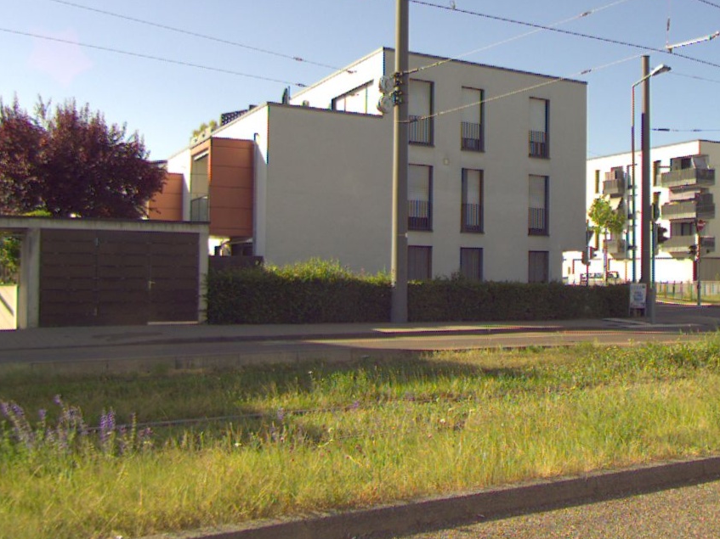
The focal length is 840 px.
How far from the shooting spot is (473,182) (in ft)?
102

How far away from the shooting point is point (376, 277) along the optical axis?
971 inches

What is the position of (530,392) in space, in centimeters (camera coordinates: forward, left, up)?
(995, -204, -141)

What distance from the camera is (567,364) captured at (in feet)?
40.2

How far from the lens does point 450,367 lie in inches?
452

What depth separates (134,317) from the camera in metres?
21.7

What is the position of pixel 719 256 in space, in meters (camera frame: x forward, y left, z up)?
(74.48, -32.88, 1.12)

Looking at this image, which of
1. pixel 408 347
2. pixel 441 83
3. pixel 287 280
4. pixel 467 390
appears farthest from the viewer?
pixel 441 83

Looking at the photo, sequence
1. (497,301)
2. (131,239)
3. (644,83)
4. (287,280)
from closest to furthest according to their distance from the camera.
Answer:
(131,239)
(287,280)
(497,301)
(644,83)

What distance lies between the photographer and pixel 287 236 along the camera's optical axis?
27.4 meters

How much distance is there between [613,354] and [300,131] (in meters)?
17.0

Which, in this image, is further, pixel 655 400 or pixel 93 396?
pixel 93 396

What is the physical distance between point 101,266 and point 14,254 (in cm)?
414

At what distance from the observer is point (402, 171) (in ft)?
96.7

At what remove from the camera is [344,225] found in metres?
28.4

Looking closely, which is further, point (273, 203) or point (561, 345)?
point (273, 203)

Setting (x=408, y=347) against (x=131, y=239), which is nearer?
(x=408, y=347)

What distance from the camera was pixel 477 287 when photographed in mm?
26163

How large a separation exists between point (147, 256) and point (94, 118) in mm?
10125

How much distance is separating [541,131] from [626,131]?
3.60 metres

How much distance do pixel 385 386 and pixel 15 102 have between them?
22.8m

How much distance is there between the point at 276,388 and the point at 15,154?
20075mm

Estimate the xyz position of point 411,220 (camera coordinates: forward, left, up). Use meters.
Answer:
(29.82, -1.89, 1.71)
